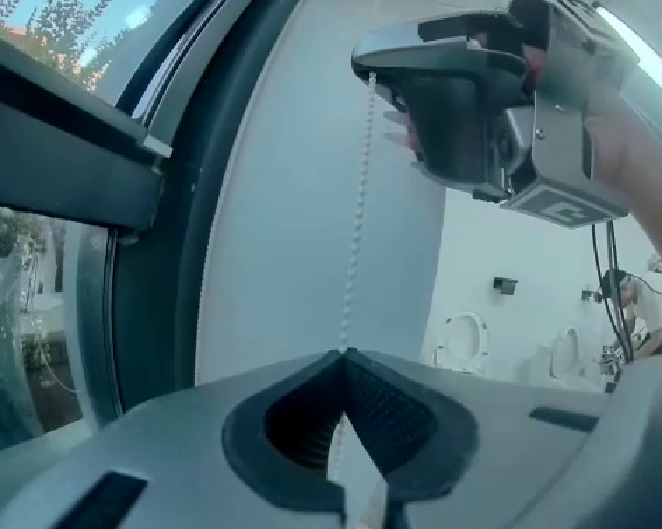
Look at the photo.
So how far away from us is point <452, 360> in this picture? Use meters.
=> The depth of point <452, 360> is 1.369 meters.
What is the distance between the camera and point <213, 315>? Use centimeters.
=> Point <213, 315> lies at roughly 21.0 centimeters from the camera.
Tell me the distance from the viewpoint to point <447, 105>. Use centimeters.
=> The z-distance from the camera to point <447, 105> is 10.2 centimeters.
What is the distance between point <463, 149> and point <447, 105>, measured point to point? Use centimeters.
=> The straight-line distance between point <463, 149> and point <447, 105> is 3.0 centimeters.
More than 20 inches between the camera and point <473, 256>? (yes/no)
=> yes
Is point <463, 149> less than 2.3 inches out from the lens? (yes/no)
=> no
